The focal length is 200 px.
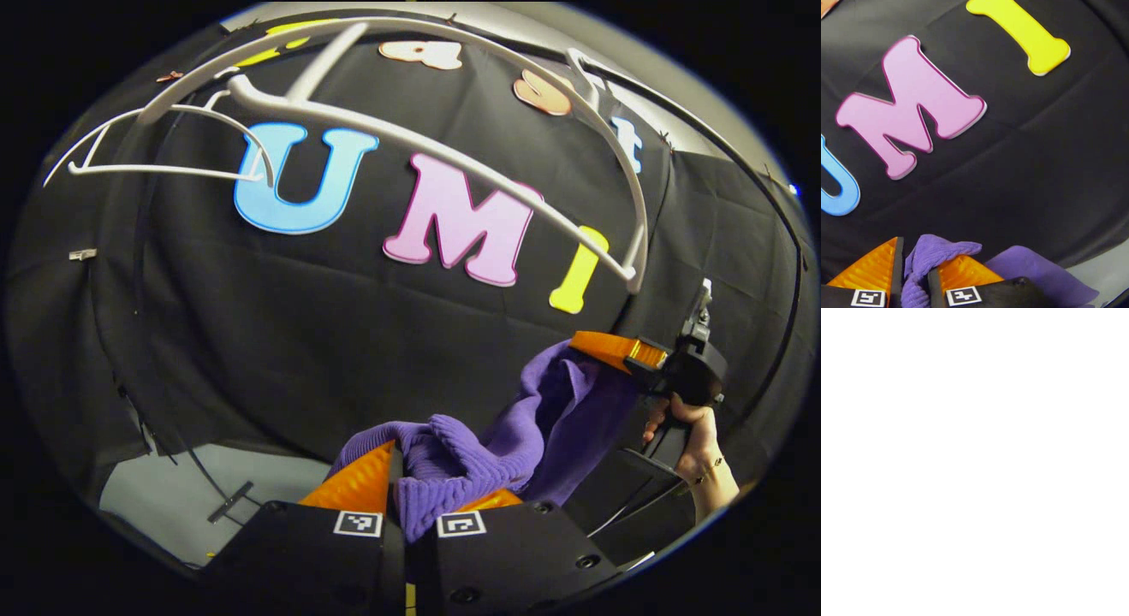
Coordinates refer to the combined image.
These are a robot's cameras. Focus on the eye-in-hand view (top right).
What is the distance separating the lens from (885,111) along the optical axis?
0.431 m

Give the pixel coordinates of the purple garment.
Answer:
(937, 250)

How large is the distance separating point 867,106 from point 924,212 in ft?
1.205

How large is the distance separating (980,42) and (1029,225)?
552 millimetres

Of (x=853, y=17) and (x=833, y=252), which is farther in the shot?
(x=833, y=252)

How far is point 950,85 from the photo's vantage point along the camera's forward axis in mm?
413

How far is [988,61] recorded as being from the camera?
39.6 cm

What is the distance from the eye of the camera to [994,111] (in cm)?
43.2

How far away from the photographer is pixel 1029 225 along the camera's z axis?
530 millimetres

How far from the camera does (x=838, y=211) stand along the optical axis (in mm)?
523

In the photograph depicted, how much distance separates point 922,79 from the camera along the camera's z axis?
406 mm

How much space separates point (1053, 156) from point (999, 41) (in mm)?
325

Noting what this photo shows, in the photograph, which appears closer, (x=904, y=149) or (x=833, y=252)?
(x=904, y=149)

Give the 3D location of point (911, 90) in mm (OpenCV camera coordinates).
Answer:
(-139, -168, 415)

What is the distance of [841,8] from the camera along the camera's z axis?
0.327m

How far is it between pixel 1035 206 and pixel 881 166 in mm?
441

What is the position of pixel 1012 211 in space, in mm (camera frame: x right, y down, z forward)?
(111, 175, 516)
